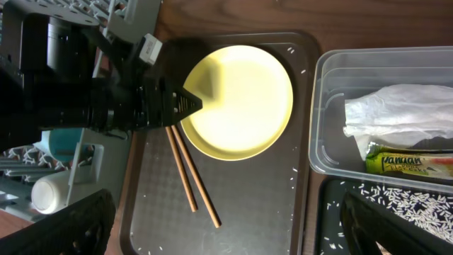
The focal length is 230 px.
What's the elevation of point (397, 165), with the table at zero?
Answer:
Its height is 0.025 m.
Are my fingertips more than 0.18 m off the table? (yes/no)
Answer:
Yes.
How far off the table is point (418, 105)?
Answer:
It's 0.028 m up.
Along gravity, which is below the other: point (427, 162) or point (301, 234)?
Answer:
Point (301, 234) is lower.
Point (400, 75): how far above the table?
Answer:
It's 0.017 m up.
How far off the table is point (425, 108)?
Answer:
It's 0.027 m up.
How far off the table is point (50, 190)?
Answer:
It's 0.096 m up.
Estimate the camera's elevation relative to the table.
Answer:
It's 0.350 m up.
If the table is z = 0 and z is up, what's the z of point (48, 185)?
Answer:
Its height is 0.097 m.
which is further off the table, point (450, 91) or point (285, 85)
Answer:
It's point (450, 91).
